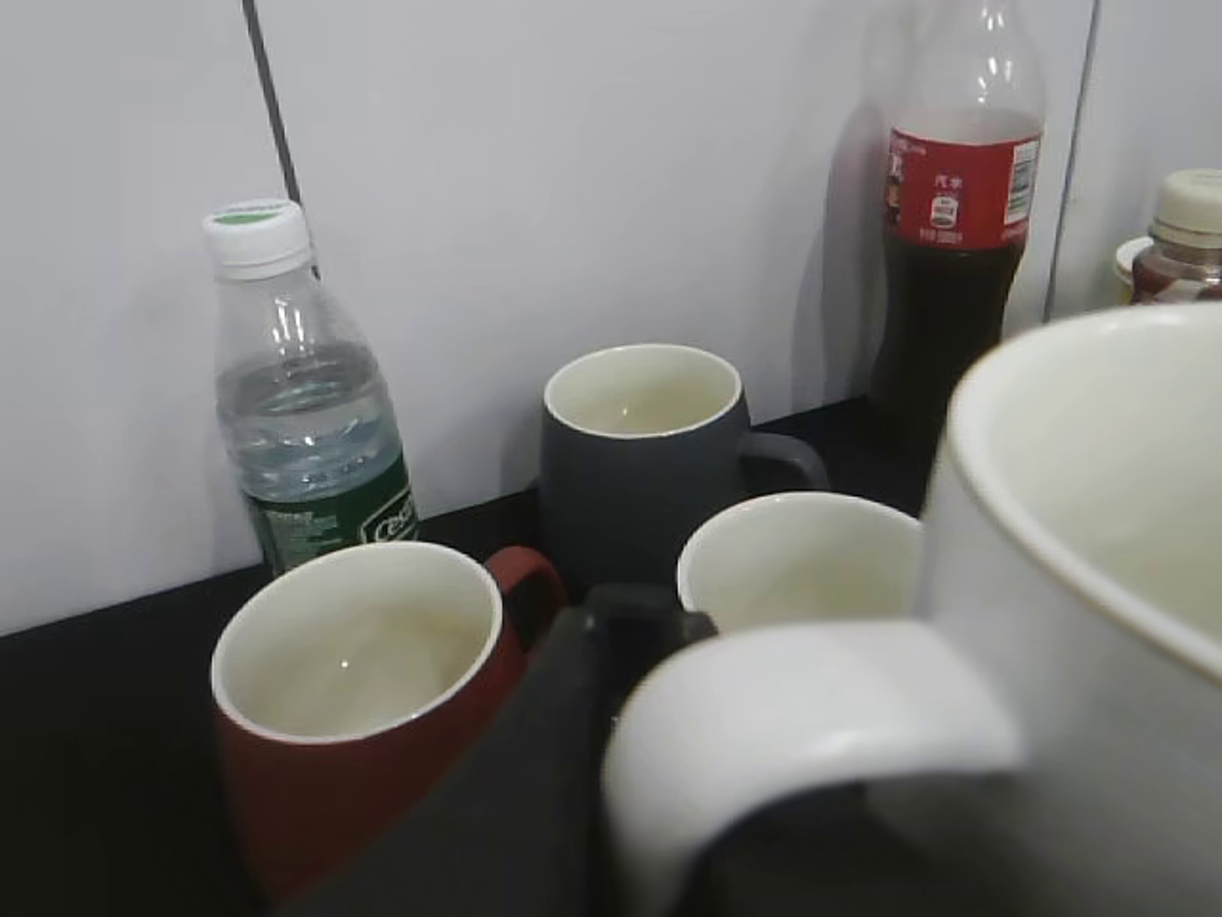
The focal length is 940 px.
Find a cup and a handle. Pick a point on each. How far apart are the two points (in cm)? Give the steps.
Cup: at (367, 667), depth ≈ 28.3 cm
Handle: at (766, 447), depth ≈ 35.1 cm
Offset in the image plane ≈ 14.6 cm
Depth offset = 35.1 - 28.3 = 6.8 cm
Total distance = sqrt(offset in the image plane^2 + depth offset^2) = sqrt(14.6^2 + 6.8^2) = 16.1 cm
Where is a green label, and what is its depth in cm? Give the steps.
Pixel: (375, 511)
Opposite edges: (259, 537), (411, 495)
Apparent span = sqrt((411 - 259)^2 + (537 - 495)^2) = 158 px
Actual span ≈ 5.4 cm
Distance from the camera = focal length * actual span / apparent span = 940 * 5.4 / 158 = 32.1 cm
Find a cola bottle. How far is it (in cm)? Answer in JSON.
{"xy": [969, 125], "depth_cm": 38.1}
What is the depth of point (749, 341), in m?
0.469
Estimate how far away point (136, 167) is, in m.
0.332
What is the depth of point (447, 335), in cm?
40.4
